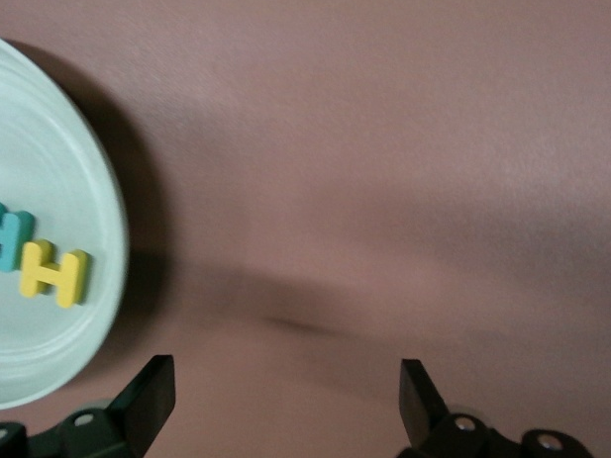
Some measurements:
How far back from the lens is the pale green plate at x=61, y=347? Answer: About 215 millimetres.
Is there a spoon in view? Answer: No, there isn't.
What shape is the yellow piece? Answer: Like the letter H.
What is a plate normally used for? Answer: It is normally used for serving or holding food.
